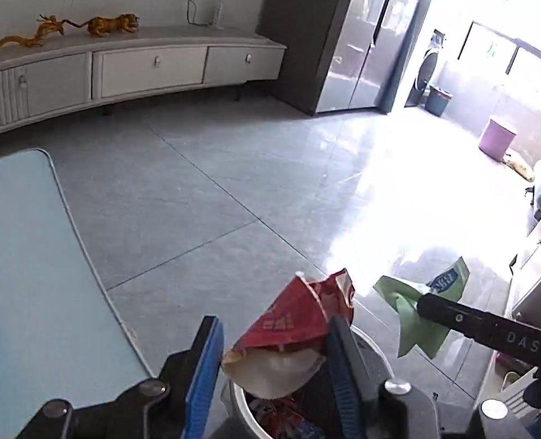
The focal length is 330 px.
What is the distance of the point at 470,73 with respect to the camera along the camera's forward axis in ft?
10.276

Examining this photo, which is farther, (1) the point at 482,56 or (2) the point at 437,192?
(1) the point at 482,56

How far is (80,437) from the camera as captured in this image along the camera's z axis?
58 millimetres

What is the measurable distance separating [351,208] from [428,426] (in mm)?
1288

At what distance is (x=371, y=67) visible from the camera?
2.116 metres

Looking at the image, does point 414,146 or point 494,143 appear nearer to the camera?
point 414,146

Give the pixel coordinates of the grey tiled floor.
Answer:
[226,176]

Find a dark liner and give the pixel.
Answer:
(328, 403)

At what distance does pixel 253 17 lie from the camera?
6.397 ft

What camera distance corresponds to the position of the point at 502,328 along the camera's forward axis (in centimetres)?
13.9

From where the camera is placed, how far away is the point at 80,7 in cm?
113.2

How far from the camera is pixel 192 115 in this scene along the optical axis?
1636 millimetres

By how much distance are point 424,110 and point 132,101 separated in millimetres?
2939

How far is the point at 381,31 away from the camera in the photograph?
6.278 feet

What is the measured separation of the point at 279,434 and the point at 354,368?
564mm

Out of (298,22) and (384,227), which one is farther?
(298,22)

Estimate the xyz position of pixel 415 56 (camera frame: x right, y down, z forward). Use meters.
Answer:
(1.192, -1.377, 2.347)

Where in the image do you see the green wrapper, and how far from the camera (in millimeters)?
(422, 331), 217 millimeters

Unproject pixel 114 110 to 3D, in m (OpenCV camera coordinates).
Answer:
(-0.800, -0.571, 1.521)

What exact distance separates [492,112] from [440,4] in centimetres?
159.9
